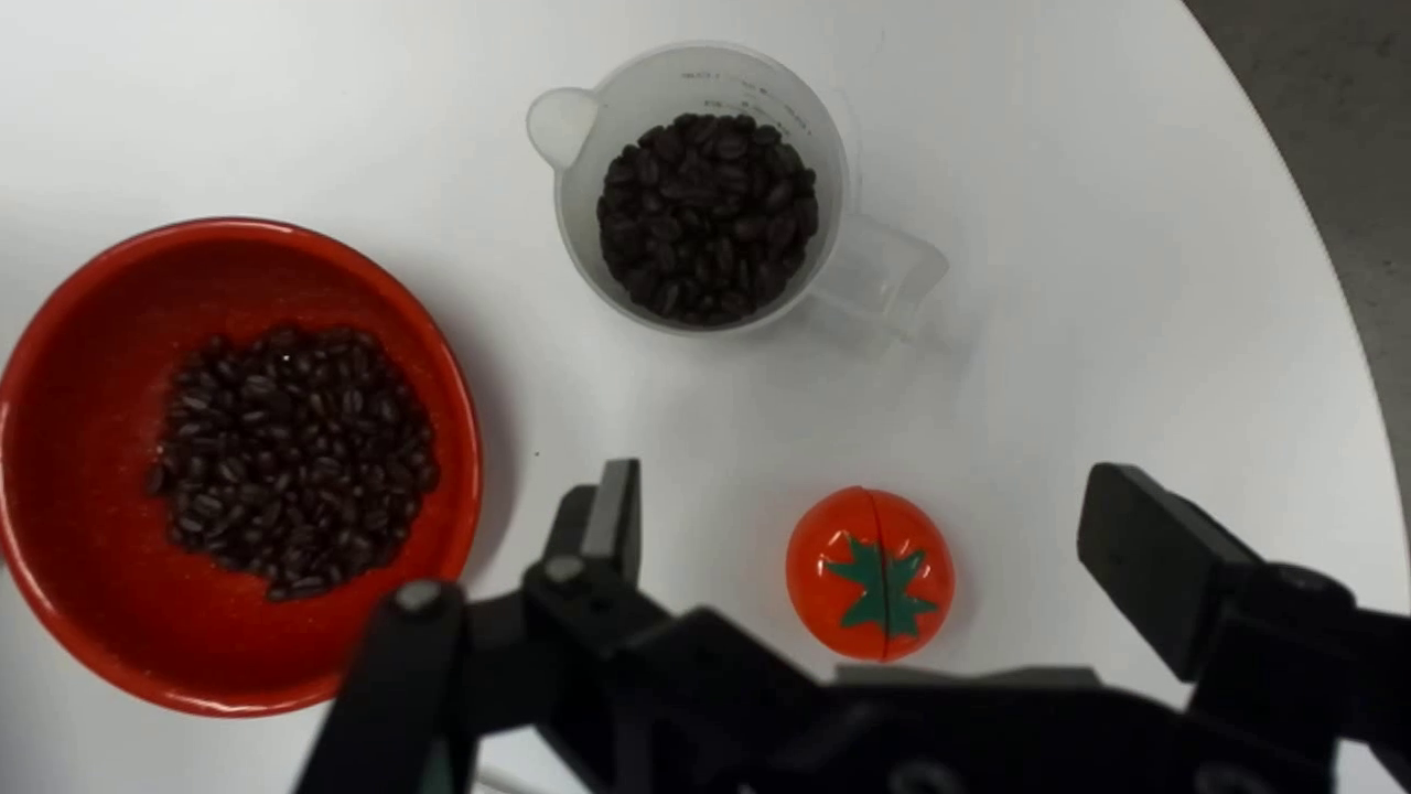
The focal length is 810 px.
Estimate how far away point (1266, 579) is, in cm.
11.6
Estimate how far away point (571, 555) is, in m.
0.12
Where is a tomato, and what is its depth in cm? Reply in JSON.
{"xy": [827, 586], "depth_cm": 27.1}
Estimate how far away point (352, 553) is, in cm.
31.1
